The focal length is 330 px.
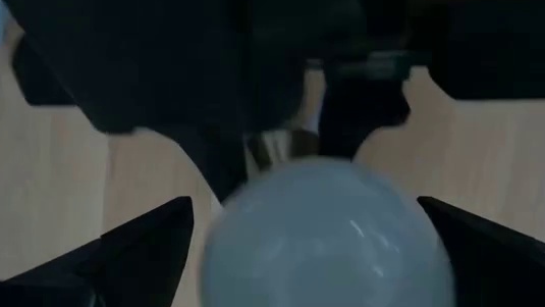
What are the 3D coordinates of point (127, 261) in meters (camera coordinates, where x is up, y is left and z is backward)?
(-0.022, 0.030, -0.069)

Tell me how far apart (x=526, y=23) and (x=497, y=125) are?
133 mm

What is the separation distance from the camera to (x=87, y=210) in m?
0.224

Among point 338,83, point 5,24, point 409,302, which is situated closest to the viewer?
point 409,302

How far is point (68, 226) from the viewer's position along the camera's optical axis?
0.226m

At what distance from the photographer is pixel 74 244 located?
0.744 ft

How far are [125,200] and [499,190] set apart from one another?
0.235 m

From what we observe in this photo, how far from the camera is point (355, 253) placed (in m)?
0.077

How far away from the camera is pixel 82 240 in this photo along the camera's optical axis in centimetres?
22.6

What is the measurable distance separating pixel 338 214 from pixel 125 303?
0.166ft

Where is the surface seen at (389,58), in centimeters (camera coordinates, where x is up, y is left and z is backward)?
(3.0, -3.7, -10.5)

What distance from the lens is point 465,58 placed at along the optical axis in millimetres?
88

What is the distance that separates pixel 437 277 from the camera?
8.2 cm

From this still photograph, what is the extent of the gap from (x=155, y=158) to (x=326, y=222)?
166 millimetres

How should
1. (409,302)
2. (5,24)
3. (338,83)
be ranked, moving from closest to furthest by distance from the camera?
(409,302), (338,83), (5,24)

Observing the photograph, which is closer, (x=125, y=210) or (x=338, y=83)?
(x=338, y=83)

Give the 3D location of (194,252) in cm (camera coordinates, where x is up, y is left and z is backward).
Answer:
(-6.5, 5.1, -21.7)

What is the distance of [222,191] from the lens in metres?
0.134

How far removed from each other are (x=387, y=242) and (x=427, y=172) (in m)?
0.138

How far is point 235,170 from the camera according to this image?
13.4 centimetres

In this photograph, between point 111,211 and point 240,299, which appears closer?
point 240,299

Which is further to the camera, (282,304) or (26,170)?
(26,170)

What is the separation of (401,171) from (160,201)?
15.6 cm
